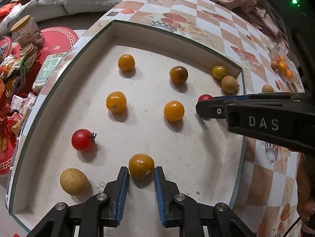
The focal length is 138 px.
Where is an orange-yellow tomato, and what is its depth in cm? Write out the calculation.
Position in the image: (141, 166)
Endpoints: (128, 166), (154, 166)
Apparent size = 154 - 128 = 26 px
Actual size ≈ 2.3 cm
Distance from the camera = focal length × actual size / apparent size = 138 × 2.3 / 26 = 12.2 cm
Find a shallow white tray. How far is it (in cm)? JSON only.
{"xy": [118, 25], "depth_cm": 15.5}
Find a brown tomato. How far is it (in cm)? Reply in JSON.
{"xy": [179, 74], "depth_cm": 14.5}
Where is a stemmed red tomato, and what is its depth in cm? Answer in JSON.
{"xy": [82, 139], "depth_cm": 11.5}
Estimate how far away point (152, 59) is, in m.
0.170
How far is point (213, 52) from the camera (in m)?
0.149
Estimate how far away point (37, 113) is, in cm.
10.6
